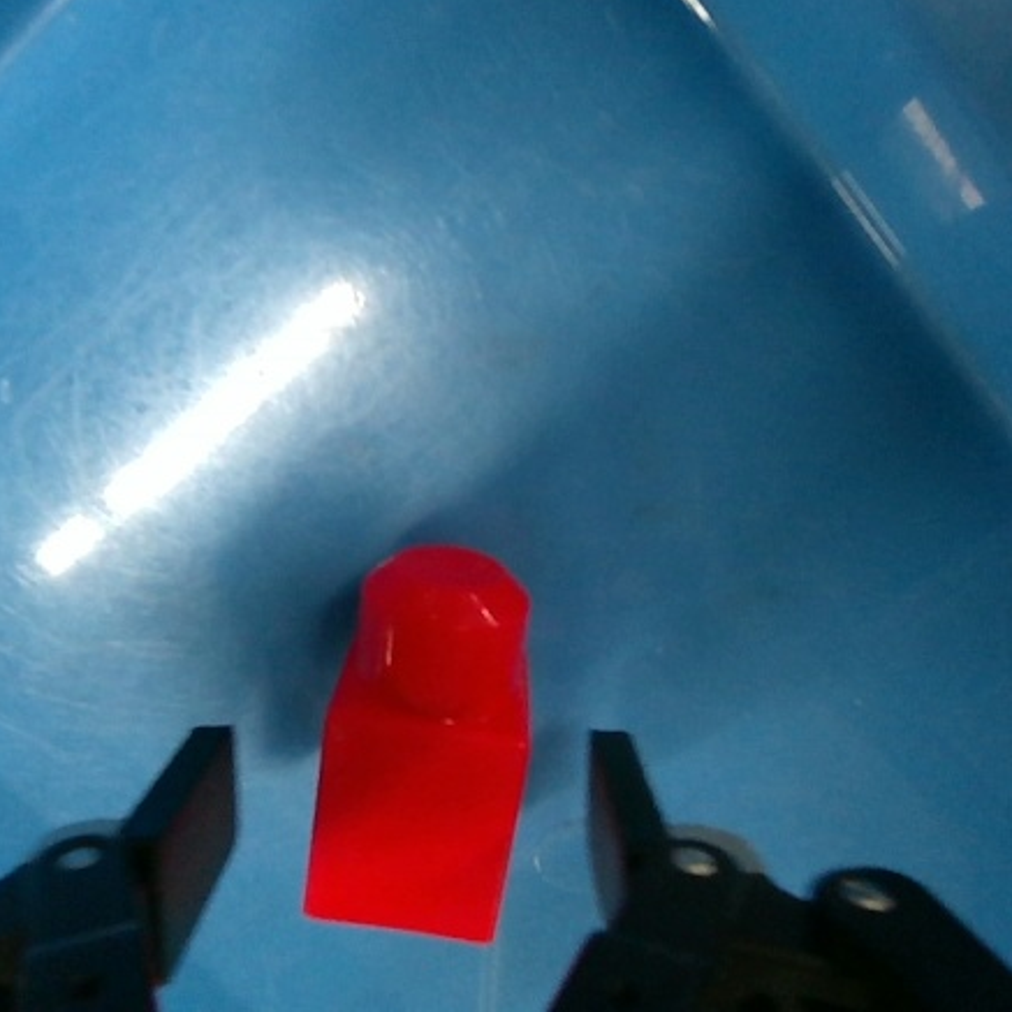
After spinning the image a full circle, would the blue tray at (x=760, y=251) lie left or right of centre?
right
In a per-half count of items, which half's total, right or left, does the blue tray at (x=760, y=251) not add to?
left
